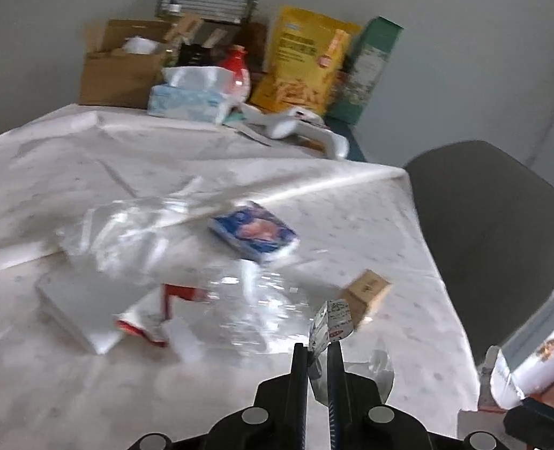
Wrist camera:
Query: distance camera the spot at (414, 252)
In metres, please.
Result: 0.397 metres.
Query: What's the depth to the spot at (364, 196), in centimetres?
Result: 49.4 centimetres.
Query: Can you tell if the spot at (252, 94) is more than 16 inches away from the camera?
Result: Yes.
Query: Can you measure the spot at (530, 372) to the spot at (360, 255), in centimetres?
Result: 108.8 centimetres.
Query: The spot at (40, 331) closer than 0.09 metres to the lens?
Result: No.
